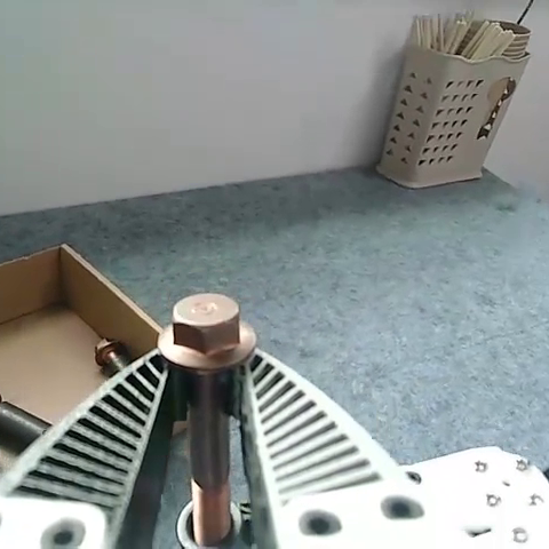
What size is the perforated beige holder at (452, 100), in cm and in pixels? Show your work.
Real size ~ 15.0 cm
Opposite edges: (434, 184), (466, 60)
Size in the image = sqrt((466 - 434)**2 + (184 - 60)**2) = 128 px
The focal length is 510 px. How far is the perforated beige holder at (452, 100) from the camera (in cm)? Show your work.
Depth = focal length * real size / size in the image = 510 * 15.0 / 128 = 59.8 cm
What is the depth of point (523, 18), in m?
0.625
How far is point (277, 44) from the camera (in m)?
0.515
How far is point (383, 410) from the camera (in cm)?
34.4
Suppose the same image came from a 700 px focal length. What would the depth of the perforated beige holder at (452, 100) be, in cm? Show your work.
Depth = focal length * real size / size in the image = 700 * 15.0 / 128 = 82.0 cm
